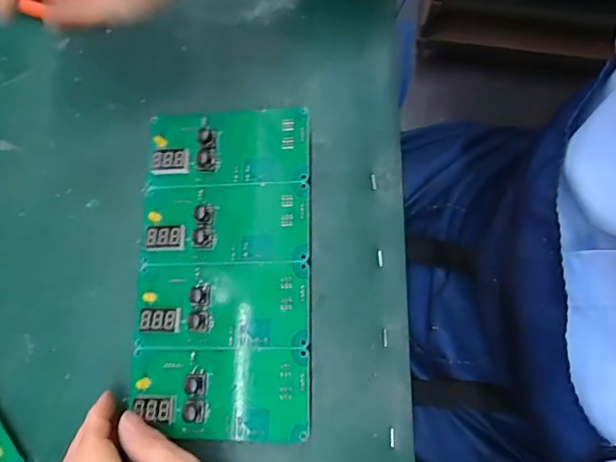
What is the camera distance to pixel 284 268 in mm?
282

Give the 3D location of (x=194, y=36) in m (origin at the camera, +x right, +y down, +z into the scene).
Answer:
(-0.080, -0.138, 0.333)

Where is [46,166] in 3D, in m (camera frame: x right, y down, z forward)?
(-0.174, -0.043, 0.312)

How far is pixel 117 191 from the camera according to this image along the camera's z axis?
31.3 cm

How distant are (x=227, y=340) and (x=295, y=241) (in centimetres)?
7.1

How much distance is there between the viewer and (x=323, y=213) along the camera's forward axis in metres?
0.309

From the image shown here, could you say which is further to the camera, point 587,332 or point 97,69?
point 97,69

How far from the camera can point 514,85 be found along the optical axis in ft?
3.504

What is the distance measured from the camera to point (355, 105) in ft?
1.065

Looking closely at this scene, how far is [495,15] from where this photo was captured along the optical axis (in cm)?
97.3

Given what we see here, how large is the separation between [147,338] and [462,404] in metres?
0.280

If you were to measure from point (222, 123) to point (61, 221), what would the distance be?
12.3cm

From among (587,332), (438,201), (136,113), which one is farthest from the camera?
(438,201)

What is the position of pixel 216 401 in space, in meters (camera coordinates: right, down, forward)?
(-0.053, 0.098, 0.271)

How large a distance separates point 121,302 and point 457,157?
1.140 feet

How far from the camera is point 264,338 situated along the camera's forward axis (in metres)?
0.274

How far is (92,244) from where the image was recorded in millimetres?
305

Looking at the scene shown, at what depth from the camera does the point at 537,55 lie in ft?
3.459

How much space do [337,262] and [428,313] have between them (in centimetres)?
16.8

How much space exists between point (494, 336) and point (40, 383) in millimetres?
305

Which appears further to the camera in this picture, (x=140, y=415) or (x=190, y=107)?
(x=190, y=107)

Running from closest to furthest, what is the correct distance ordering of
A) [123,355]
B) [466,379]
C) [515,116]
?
[123,355], [466,379], [515,116]

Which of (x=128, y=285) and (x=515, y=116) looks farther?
(x=515, y=116)
